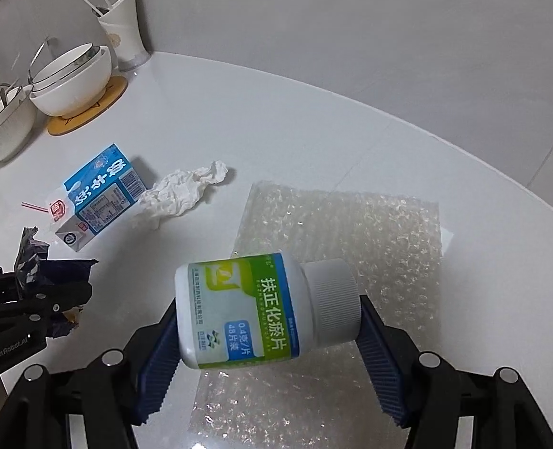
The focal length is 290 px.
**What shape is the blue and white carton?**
A rectangular box.

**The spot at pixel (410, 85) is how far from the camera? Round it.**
The camera is 0.28 metres from the spot at pixel (410, 85).

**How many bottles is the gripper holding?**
The gripper is holding one bottle.

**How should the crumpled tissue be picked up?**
Pinch it lightly from above, since it is soft and can tear easily.

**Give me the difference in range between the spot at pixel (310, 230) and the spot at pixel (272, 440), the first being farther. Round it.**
It's 0.09 metres deeper.

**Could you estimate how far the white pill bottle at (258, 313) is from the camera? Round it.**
Depth: 0.09 metres.

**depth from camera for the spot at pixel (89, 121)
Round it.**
0.41 metres, roughly.

